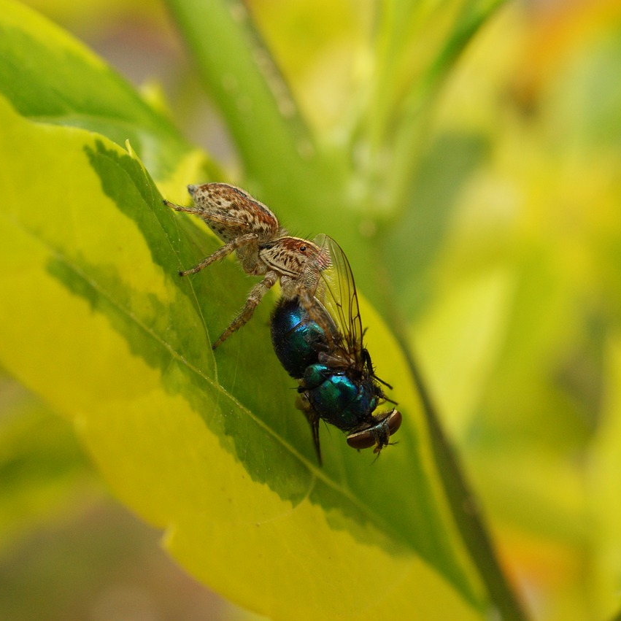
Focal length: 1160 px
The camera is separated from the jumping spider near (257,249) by 0.067 m.
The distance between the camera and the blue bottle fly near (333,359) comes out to 0.059 m.
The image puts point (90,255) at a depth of 0.047 m.
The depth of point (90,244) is 0.047 m.
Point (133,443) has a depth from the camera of 0.047 m.
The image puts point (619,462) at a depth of 0.085 m.
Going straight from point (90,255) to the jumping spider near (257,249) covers 0.021 m.
